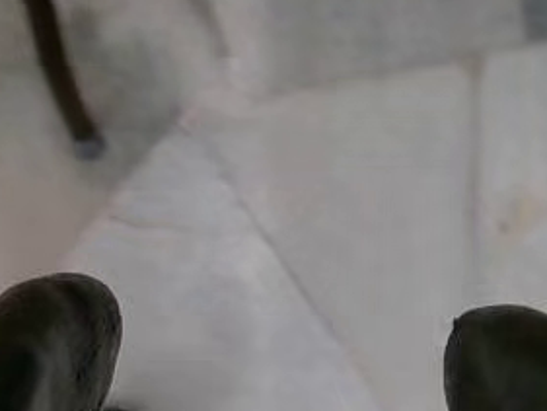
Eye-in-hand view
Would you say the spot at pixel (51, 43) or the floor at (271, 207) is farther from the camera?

the floor at (271, 207)

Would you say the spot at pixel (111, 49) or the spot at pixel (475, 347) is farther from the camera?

the spot at pixel (111, 49)

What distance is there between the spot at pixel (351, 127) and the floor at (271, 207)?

around 9.1 cm

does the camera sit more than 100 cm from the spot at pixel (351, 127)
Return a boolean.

false

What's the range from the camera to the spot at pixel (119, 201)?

around 63.3 cm

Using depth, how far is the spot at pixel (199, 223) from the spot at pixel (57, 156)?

around 12.8 cm

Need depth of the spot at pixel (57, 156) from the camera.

around 63.3 cm

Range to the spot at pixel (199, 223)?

around 63.5 cm

